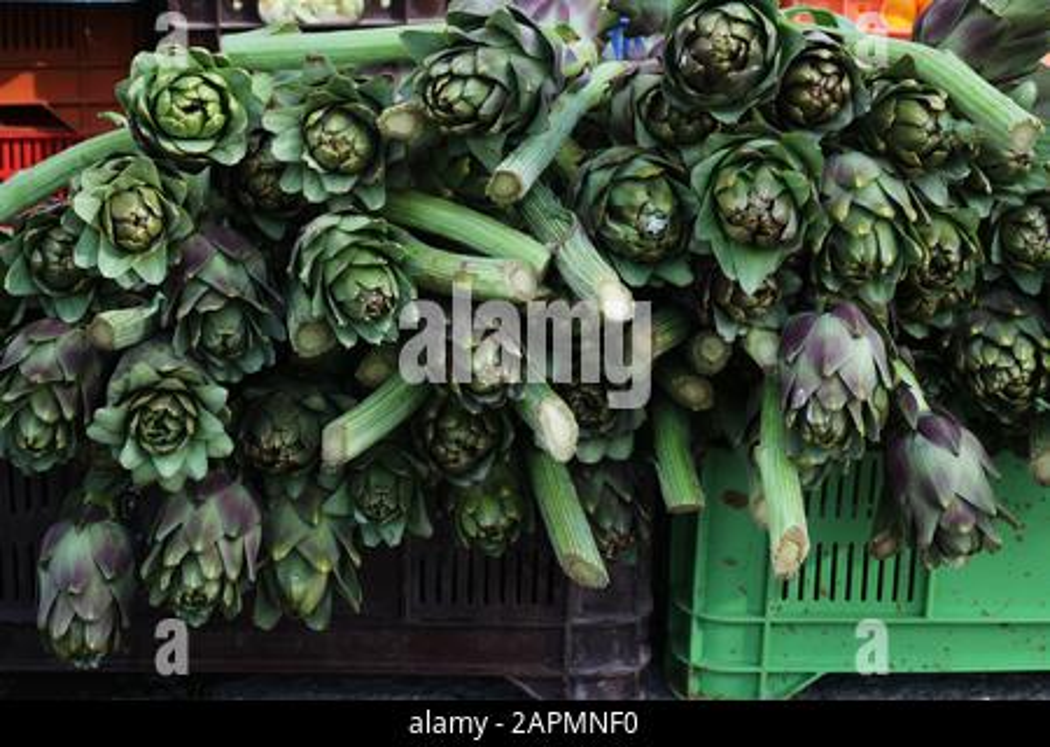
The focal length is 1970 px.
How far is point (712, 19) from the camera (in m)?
1.185
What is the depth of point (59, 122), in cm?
162.9
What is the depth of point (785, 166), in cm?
120.3
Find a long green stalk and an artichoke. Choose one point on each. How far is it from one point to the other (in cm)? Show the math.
Long green stalk: at (318, 45), depth ≈ 130.3 cm
Artichoke: at (834, 386), depth ≈ 118.5 cm
Difference in the image plane ≈ 39.4 cm
Depth difference = 130.3 - 118.5 = 11.8 cm
Distance = √(difference in the image plane² + depth difference²) = √(39.4² + 11.8²) = 41.1 cm
